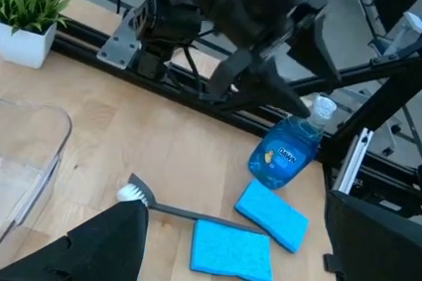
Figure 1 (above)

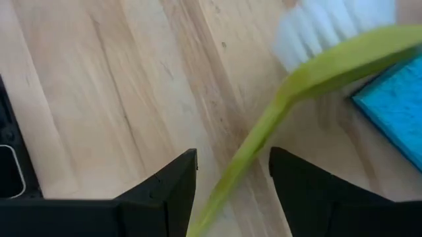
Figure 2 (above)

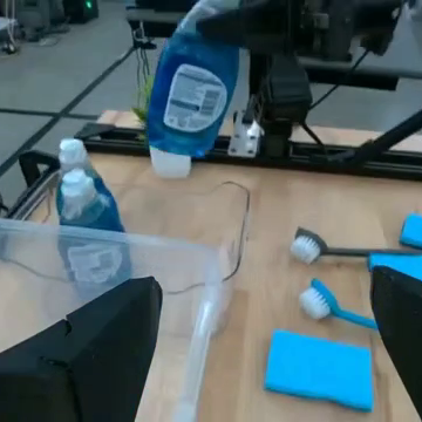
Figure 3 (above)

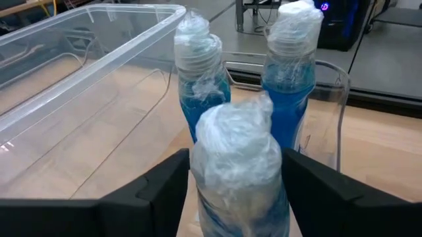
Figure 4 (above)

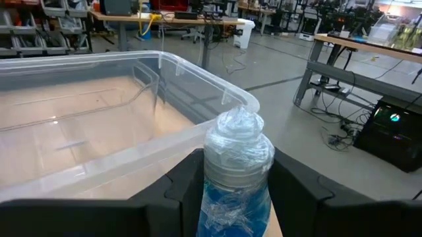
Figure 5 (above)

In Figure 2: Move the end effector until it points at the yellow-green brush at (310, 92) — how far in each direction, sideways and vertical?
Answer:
Slide 3.1 cm to the right and 3.5 cm up.
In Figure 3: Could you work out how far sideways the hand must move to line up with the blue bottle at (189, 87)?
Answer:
Best guess: 4.4 cm to the left.
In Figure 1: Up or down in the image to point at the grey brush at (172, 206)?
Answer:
Head down to aim at the grey brush at (172, 206).
